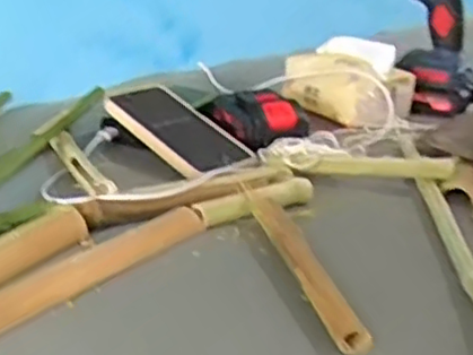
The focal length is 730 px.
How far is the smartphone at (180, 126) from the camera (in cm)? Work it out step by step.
Edge pixels: (105, 97), (255, 156)
Real size across the line of sight ≈ 16.7 cm
Size in the image = √((255 - 105)² + (156 - 97)²) = 161 px
Depth = focal length · real size / size in the image = 730 · 16.7 / 161 = 75.7 cm
